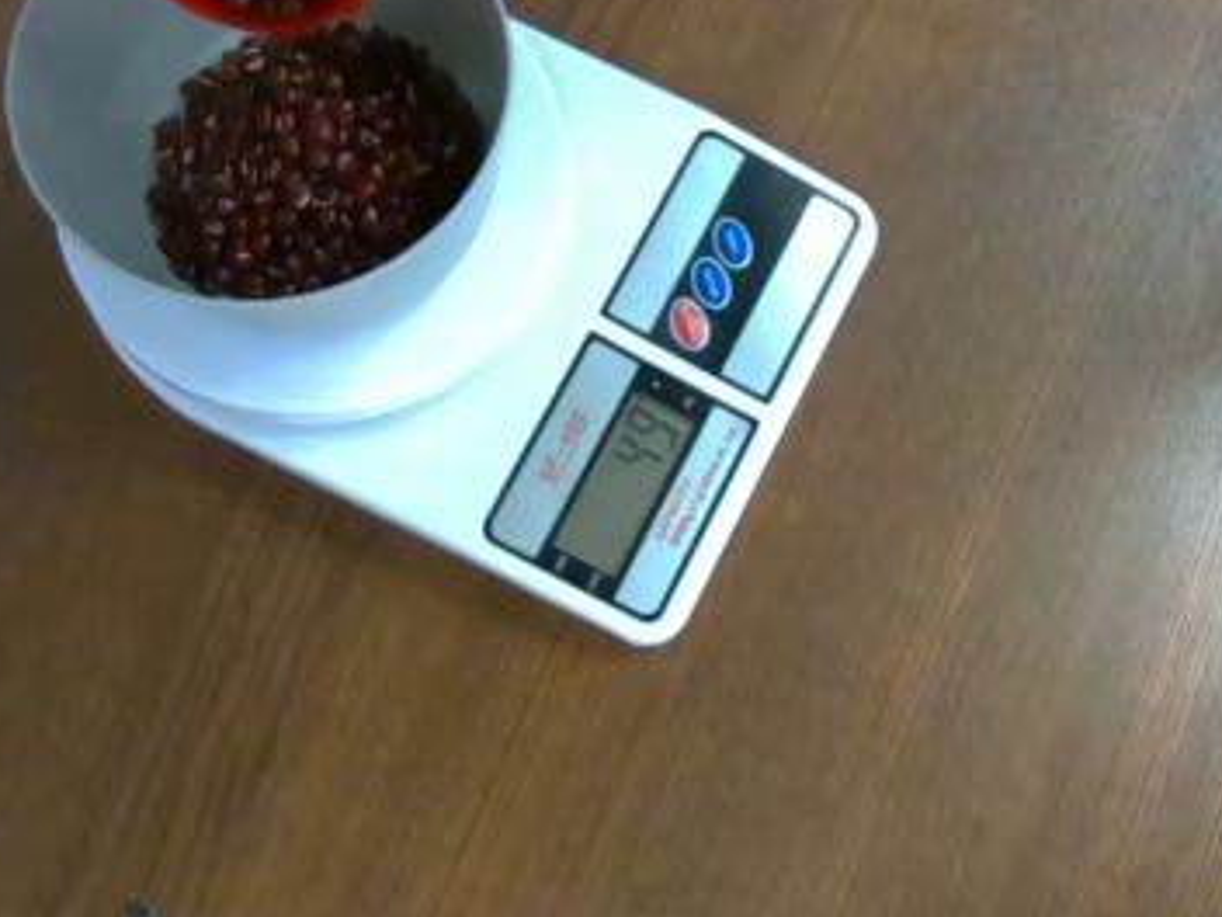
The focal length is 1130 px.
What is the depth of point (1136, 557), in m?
0.345
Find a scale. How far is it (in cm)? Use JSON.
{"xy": [619, 338], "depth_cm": 32.8}
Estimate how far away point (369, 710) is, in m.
0.328
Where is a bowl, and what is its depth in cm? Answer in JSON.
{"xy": [109, 46], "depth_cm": 28.9}
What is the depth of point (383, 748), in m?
0.326
